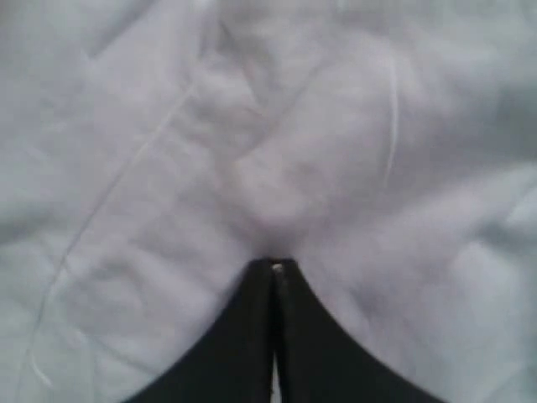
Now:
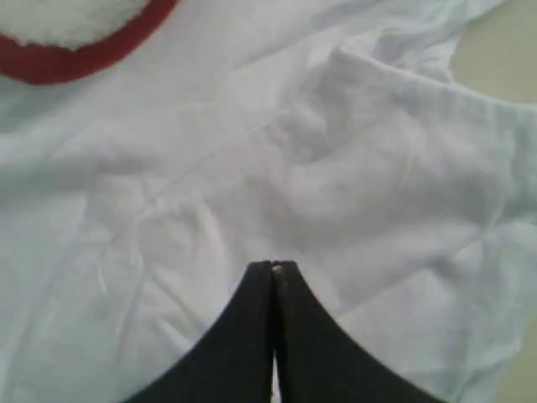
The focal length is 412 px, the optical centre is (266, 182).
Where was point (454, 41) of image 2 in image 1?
out of view
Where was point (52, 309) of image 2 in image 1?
out of view
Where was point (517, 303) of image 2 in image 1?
out of view
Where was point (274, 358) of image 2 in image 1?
on the gripper
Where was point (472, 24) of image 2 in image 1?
out of view
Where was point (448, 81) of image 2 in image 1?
out of view
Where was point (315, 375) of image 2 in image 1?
on the gripper
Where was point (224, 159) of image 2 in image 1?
hidden
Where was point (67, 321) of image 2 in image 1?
out of view
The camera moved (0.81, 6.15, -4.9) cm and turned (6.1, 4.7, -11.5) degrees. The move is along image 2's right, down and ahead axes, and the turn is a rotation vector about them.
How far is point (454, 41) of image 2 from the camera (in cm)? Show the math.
Match in image 1: out of view, so can't triangulate
Depth by eye ≈ 16.6 cm
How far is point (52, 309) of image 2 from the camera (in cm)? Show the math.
Match in image 1: out of view, so can't triangulate
Depth by eye ≈ 15.4 cm
